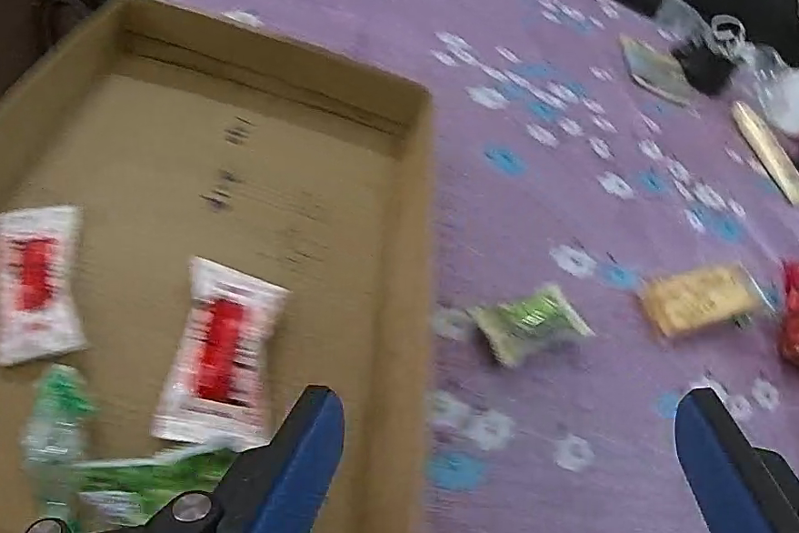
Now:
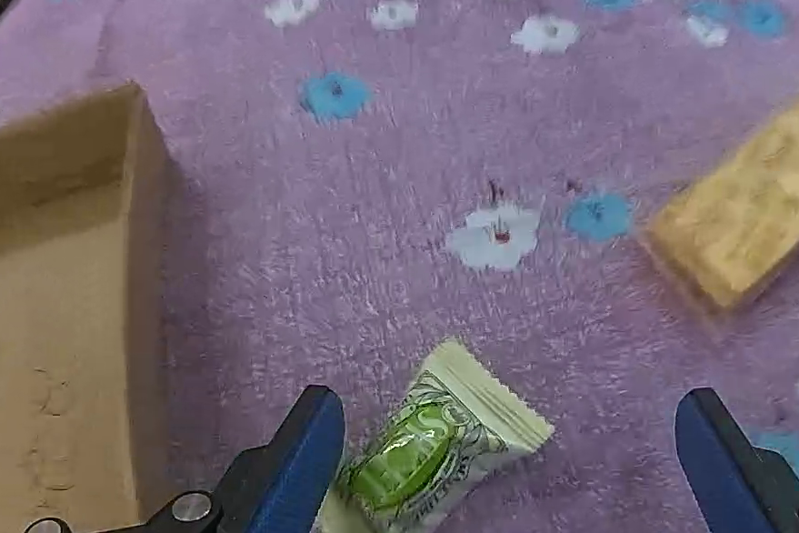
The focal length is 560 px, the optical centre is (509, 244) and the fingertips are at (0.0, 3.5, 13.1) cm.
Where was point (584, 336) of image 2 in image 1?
[604, 315]
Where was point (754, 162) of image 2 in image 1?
[699, 280]
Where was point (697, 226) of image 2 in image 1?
[666, 295]
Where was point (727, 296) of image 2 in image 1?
[671, 331]
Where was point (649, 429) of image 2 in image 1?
[623, 363]
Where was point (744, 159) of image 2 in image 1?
[695, 277]
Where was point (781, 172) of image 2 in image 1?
[711, 289]
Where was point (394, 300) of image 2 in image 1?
[523, 262]
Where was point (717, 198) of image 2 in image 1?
[678, 287]
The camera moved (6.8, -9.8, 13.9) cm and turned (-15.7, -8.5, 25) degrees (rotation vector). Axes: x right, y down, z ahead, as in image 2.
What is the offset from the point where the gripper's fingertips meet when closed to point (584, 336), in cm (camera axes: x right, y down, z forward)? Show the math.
Same point in image 1: (604, 315)
Lens distortion: small
Without the rotation = (604, 315) rotated by (15.7, 8.5, -25) degrees = (680, 97)
Shift in y = 97 − 336 = -239 px
Pixels from centre = 97 − 244 = -147 px
Depth = (focal length × move down − pixels from centre × move ahead) / shift = (560 × (-9.8) − (-147) × 13.9) / (-239) = (-5488 − (-2043.3)) / (-239) = -3444.7 / (-239) = 14.4 cm
Right of the camera = (x − centre x) × depth / focal length = (584 − 509) × 14.4 / 560 = 1.9 cm
Down from the camera = (y − centre y) × depth / focal length = (336 − 244) × 14.4 / 560 = 2.4 cm
From the fingertips = (right, down, depth) − fingertips = (1.9, 2.4, 14.4) − (0.0, 3.5, 13.1) = (1.9, -1.1, 1.3) cm
Would closing now pinch that exact spot? no
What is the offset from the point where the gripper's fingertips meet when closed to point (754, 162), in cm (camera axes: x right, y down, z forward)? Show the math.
Same point in image 1: (699, 280)
Lens distortion: large, but it mostly cancels out here
Without the rotation = (699, 280) rotated by (15.7, 8.5, -25) degrees = (767, 13)
Shift in y = 13 − 162 = -149 px
Pixels from centre = 13 − 244 = -231 px
Depth = (focal length × move down − pixels from centre × move ahead) / shift = (560 × (-9.8) − (-231) × 13.9) / (-149) = (-5488 − (-3210.9)) / (-149) = -2277.1 / (-149) = 15.3 cm
Right of the camera ≈ 7.3 cm
Down from the camera ≈ -2.4 cm
From the fingertips = (right, down, depth) − fingertips = (7.3, -2.4, 15.3) − (0.0, 3.5, 13.1) = (7.3, -5.9, 2.2) cm
Would closing now pinch that exact spot? no
